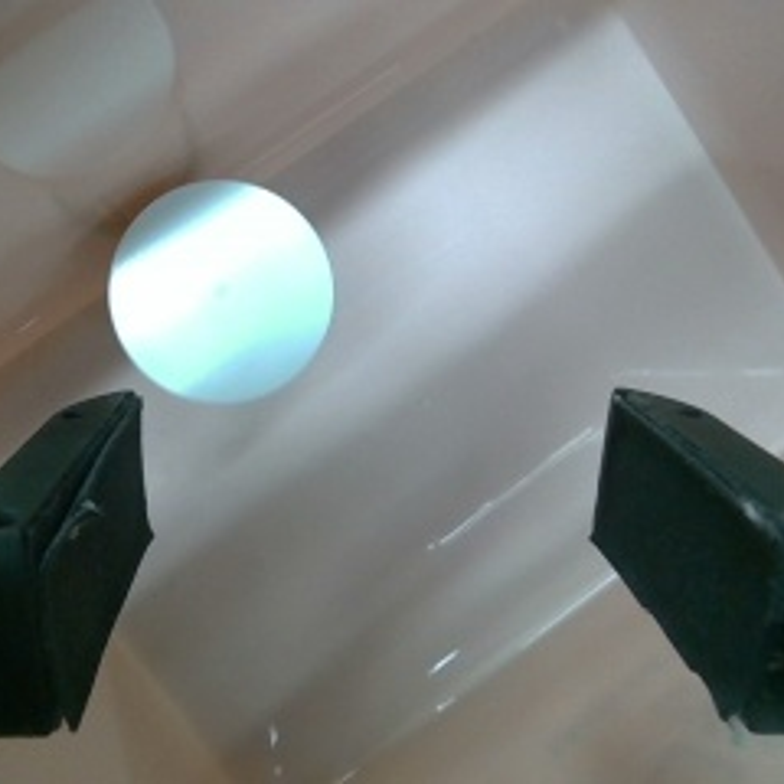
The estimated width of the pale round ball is 1.6 inches.
